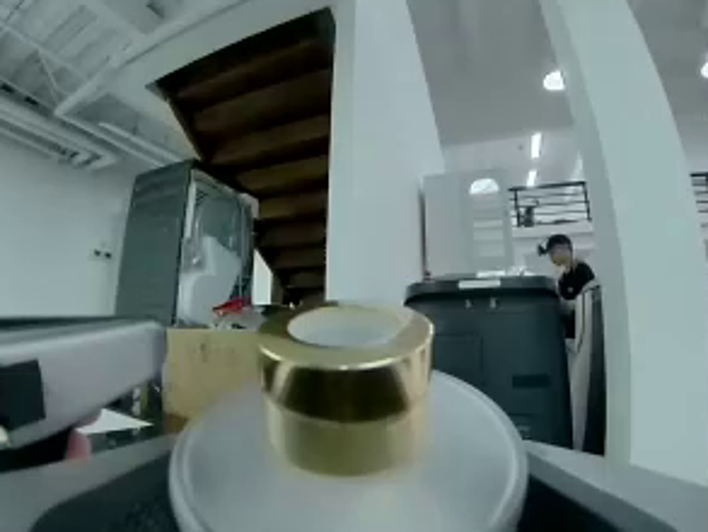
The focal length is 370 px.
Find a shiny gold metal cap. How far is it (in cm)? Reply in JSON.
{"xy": [344, 373], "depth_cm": 5.4}
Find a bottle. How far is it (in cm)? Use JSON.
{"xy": [349, 496], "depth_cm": 5.5}
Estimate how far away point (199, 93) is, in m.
2.185
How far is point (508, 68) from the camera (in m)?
4.875
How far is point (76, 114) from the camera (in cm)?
221.7
